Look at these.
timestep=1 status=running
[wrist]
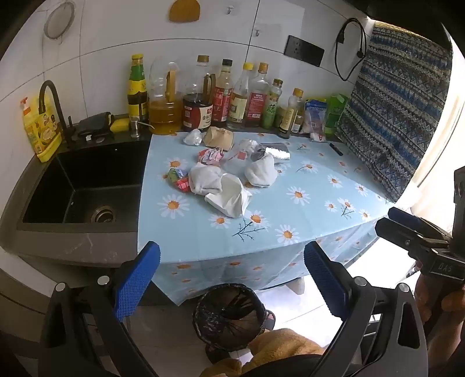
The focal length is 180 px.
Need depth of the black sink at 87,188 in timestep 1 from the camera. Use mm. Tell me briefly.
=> Close to 537 millimeters.
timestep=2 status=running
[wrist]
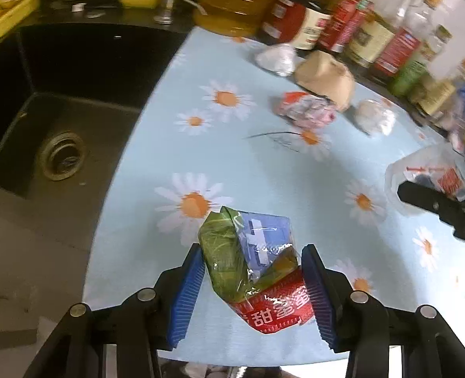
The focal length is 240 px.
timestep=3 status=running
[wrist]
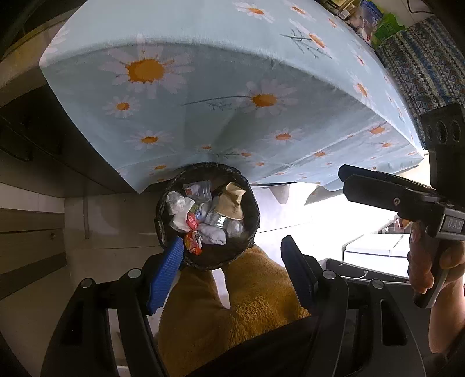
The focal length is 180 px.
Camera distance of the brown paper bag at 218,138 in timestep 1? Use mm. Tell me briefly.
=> About 496 millimeters.
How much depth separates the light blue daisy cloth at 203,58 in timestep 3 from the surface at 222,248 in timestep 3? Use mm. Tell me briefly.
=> About 345 millimeters further away.
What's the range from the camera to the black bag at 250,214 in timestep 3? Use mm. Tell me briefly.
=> About 450 millimeters.
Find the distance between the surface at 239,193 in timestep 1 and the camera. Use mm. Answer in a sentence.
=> It's roughly 337 millimeters from the lens.
